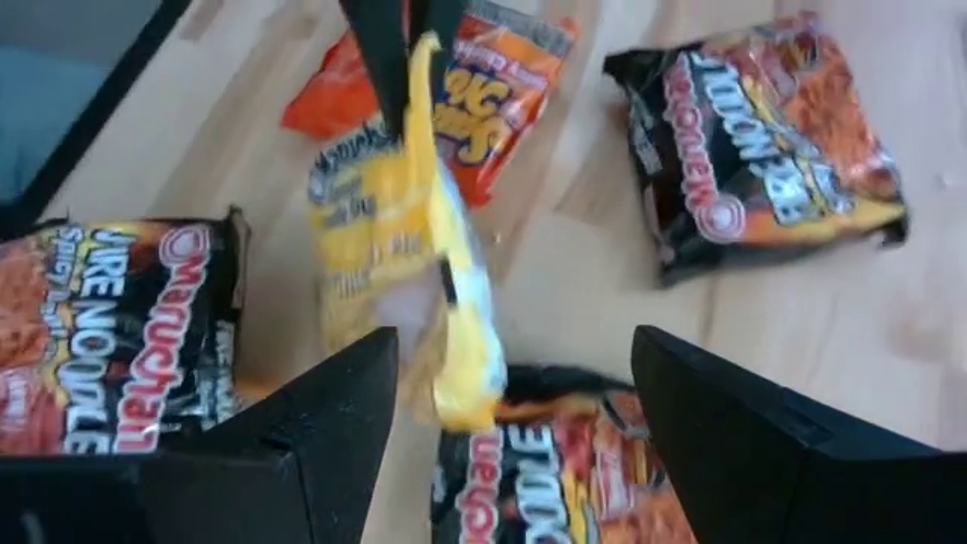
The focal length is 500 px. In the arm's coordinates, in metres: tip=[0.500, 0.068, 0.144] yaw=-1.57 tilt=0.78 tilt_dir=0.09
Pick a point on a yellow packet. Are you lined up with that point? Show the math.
Yellow packet: pixel (404, 280)
Going straight down, the gripper lands at: (526, 421)
Offset right in the picture ≈ -0.035 m
Offset up in the picture ≈ 0.032 m
Picture right, in the arm's axes = (cos(yaw), sin(yaw)) = (cos(-1.57), sin(-1.57)) = (0.001, -1.000)
Picture up, in the arm's axes = (-sin(yaw), cos(yaw)) = (1.000, 0.001)
Move = offset right · picture right + offset up · picture up = -0.035 · (0.001, -1.000) + 0.032 · (1.000, 0.001) = (0.032, 0.035) m
Target = tip + move = (0.500, 0.068) + (0.032, 0.035) = (0.532, 0.103) m
Distance to move = √(0.032² + 0.035²) = 0.047 m
Lined up (within 0.02 m)? 0.047 ≥ 0.02, so no
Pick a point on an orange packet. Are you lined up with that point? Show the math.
Orange packet: pixel (511, 47)
Going straight down, the gripper lands at: (526, 421)
Offset right in the picture ≈ 0.000 m
Offset up in the picture ≈ 0.192 m
Picture right, in the arm's axes = (cos(yaw), sin(yaw)) = (cos(-1.57), sin(-1.57)) = (0.001, -1.000)
Picture up, in the arm's axes = (-sin(yaw), cos(yaw)) = (1.000, 0.001)
Move = offset right · picture right + offset up · picture up = 0.000 · (0.001, -1.000) + 0.192 · (1.000, 0.001) = (0.192, 0.000) m
Target = tip + move = (0.500, 0.068) + (0.192, 0.000) = (0.692, 0.068) m
Distance to move = √(0.192² + 0.000²) = 0.192 m
Lined up (within 0.02 m)? 0.192 ≥ 0.02, so no
